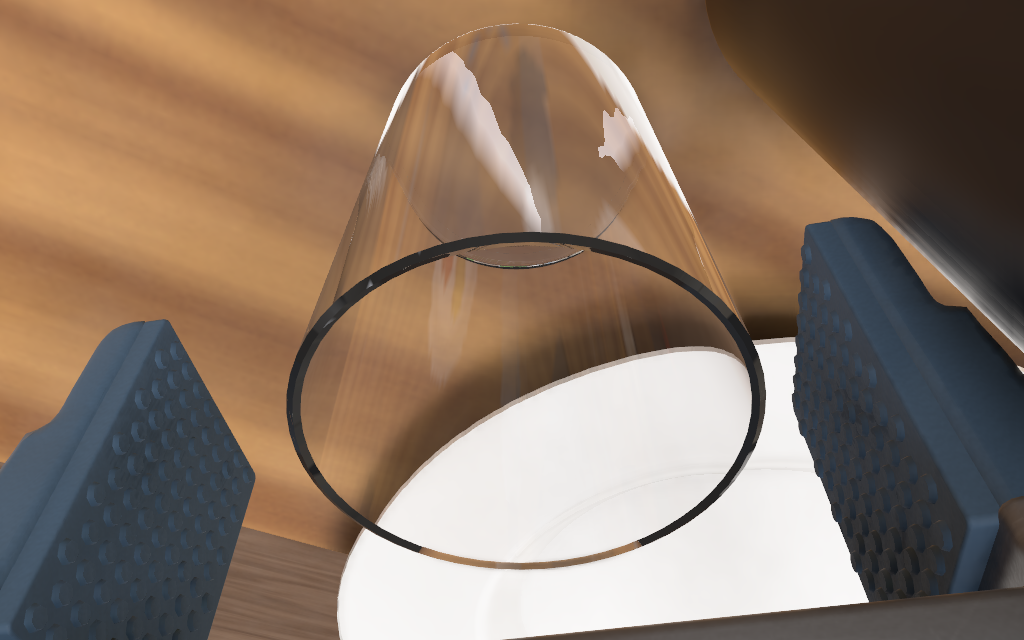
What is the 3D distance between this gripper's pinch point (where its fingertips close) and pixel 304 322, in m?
0.106

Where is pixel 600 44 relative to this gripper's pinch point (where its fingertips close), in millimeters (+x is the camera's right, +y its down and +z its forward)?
(22, -67, 44)

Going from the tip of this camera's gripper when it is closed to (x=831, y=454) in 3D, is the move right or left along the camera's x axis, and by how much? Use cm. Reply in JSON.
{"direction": "right", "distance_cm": 4.8}

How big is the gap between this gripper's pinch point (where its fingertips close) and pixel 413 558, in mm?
152

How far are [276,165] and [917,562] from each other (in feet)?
0.516

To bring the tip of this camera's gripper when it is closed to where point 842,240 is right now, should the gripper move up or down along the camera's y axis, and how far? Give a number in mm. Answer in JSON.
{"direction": "up", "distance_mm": 18}

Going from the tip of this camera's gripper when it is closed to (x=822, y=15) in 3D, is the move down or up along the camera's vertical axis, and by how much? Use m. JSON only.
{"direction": "up", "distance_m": 0.048}

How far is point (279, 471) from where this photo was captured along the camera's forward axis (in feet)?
0.856

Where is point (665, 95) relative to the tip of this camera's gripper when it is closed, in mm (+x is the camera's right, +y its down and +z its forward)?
(37, -58, 51)

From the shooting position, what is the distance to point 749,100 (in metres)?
0.183

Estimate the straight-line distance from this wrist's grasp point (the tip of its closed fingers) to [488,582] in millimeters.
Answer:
166

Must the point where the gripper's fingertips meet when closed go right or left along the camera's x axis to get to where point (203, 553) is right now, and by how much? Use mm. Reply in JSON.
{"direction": "left", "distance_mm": 44}

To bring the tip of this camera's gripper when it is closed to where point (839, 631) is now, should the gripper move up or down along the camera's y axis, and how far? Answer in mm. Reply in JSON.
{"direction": "down", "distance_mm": 16}

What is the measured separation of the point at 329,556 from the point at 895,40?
1.830 meters

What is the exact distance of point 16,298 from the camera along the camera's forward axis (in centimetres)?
21.6

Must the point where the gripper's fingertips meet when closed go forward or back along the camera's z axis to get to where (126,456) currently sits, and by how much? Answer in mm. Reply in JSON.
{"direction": "back", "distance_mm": 23}

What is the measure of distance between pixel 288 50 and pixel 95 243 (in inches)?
2.98

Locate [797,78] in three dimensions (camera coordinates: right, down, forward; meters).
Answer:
(0.043, -0.036, 0.121)

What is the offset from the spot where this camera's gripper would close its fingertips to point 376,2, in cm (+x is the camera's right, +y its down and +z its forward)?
(-2.6, -7.3, 3.8)

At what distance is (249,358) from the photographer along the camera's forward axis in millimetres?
230
